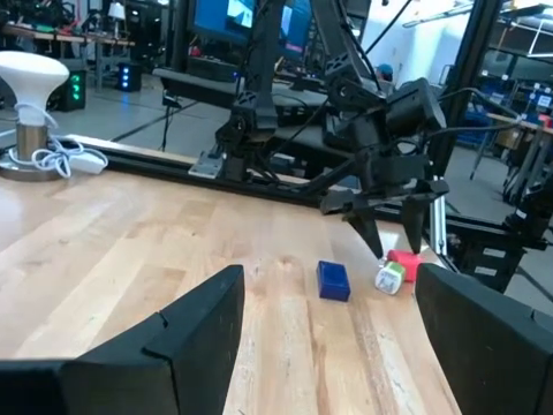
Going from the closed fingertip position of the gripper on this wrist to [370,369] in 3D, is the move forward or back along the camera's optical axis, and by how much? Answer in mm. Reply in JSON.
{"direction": "forward", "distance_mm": 226}

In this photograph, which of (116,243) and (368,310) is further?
(116,243)

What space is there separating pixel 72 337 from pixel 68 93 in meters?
4.887

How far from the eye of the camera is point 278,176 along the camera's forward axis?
2.372 feet

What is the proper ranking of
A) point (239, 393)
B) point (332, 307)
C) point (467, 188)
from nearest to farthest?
1. point (239, 393)
2. point (332, 307)
3. point (467, 188)

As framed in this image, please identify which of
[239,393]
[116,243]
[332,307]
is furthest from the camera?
[116,243]

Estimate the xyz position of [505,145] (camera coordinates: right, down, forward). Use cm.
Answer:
(325.9, -87.8, 514.1)

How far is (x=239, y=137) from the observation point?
682 mm

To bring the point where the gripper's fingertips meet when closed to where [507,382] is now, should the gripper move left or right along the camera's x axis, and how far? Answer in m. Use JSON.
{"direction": "right", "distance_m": 0.027}

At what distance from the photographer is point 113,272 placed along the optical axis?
40.5cm

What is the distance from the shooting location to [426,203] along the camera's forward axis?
514 mm

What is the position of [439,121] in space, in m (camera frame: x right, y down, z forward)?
(0.209, -0.110, 0.468)

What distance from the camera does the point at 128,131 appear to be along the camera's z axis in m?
3.791

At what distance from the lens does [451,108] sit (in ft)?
2.078

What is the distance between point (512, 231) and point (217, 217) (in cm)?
58.2

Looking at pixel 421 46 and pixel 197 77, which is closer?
pixel 197 77

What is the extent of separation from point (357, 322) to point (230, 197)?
0.349m

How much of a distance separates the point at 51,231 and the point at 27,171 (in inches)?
6.63

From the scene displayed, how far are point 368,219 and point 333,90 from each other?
187 mm

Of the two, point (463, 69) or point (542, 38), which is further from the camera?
point (542, 38)

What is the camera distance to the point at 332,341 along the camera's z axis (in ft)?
1.186

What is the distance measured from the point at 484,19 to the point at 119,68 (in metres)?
5.616

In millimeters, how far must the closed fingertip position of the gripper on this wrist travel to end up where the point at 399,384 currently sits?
272

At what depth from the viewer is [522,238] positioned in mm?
712

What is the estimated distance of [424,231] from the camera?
0.688 metres

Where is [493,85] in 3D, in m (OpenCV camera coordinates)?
(2.918, -1.633, 4.859)

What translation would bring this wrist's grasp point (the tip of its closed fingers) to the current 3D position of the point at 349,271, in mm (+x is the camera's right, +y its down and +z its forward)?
(84, 66, 391)
